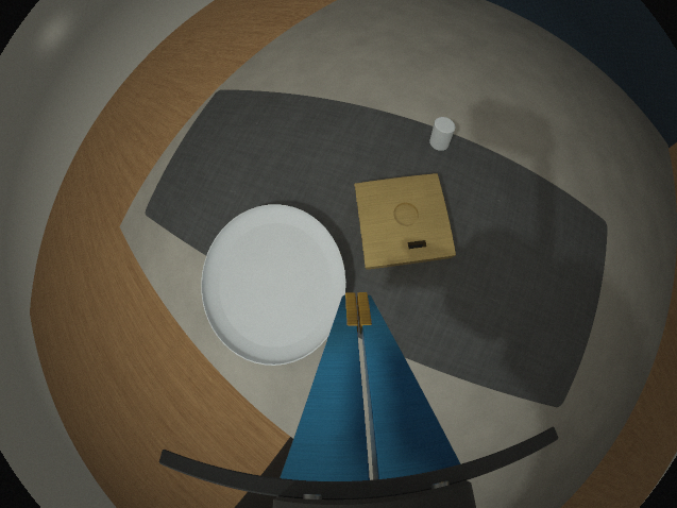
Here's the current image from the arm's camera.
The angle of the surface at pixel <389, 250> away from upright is 90°.
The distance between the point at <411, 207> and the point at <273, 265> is 5.9 inches.
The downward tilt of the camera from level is 76°.
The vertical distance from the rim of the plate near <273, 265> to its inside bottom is 0.6 inches.
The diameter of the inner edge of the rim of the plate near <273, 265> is 6.3 inches.
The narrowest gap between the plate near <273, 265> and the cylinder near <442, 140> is 6.0 inches.
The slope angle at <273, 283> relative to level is 0°.
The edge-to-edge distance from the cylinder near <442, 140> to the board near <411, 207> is 1.6 inches.
